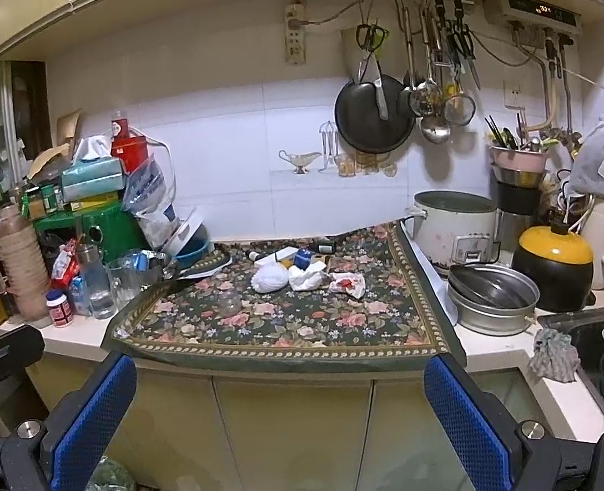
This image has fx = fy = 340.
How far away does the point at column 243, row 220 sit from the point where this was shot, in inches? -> 43.7 inches or so.
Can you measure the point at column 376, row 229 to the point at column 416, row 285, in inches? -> The distance is about 11.3 inches.
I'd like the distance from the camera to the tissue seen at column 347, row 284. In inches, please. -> 31.3 inches from the camera.
